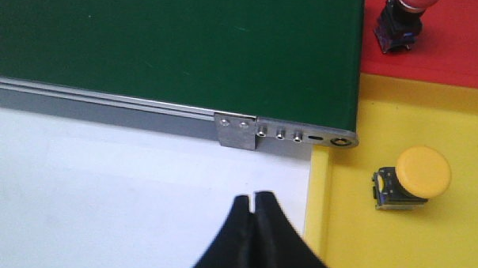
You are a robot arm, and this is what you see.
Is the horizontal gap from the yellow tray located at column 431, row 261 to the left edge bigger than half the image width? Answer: Yes.
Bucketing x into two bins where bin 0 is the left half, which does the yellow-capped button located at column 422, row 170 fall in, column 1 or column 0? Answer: Column 1.
